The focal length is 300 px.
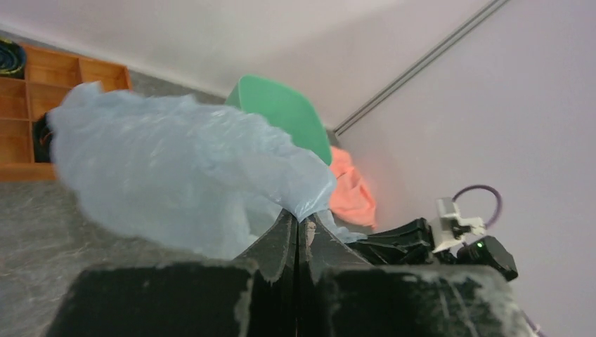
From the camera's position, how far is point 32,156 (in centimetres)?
47.7

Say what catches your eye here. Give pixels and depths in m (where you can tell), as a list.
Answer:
- bag (183, 169)
- bin (284, 113): 0.712 m

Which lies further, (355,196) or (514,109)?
(355,196)

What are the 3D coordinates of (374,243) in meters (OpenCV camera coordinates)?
(0.114, 0.119, 0.483)

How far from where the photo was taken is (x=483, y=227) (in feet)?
1.415

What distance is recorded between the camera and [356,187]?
3.393ft

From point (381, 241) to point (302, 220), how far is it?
40.0 cm

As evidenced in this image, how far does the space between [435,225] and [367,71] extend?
70.8 cm

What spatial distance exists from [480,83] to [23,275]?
3.706 feet

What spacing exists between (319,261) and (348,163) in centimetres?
104.5

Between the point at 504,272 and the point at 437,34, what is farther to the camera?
the point at 437,34

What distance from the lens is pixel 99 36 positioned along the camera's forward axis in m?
0.684

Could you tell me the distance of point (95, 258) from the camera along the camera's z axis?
50.1 cm

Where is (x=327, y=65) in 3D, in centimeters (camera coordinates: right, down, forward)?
(7.9, -32.8, 95.6)

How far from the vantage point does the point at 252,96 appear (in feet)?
2.104

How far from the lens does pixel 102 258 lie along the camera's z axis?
0.507 meters

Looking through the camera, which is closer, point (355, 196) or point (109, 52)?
point (109, 52)

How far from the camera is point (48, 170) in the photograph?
19.29 inches
